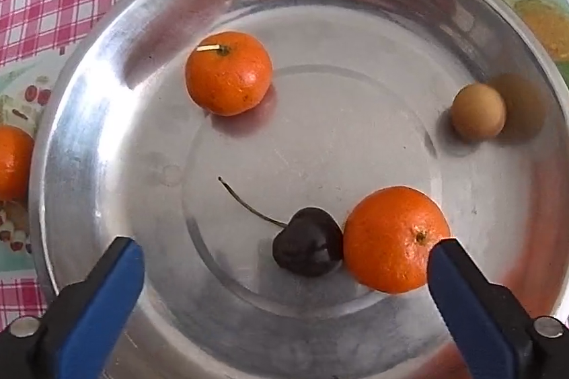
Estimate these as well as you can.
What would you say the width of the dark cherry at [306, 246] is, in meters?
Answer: roughly 0.025 m
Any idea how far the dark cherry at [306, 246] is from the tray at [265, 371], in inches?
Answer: roughly 2.3 in
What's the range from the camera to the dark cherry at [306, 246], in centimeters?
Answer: roughly 15.1 cm
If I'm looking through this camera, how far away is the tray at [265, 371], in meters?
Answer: roughly 0.152 m
